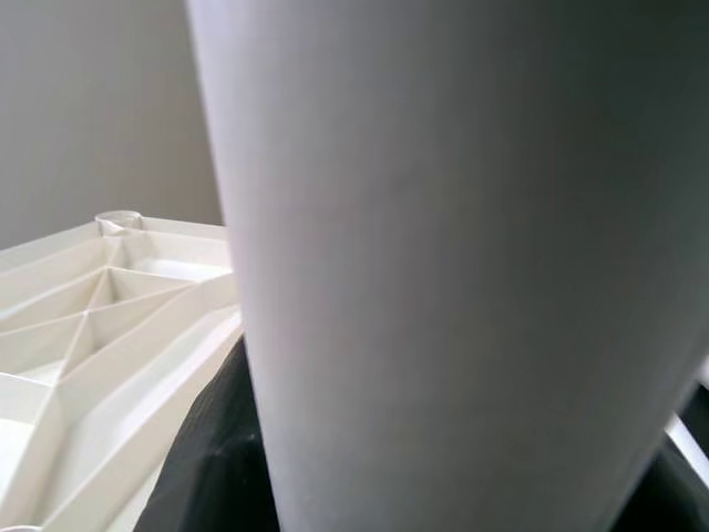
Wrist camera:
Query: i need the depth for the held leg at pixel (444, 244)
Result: Approximately 45 mm.
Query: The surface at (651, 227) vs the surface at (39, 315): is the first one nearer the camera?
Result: Yep.
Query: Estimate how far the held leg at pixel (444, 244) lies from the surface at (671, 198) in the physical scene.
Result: Approximately 22 mm.
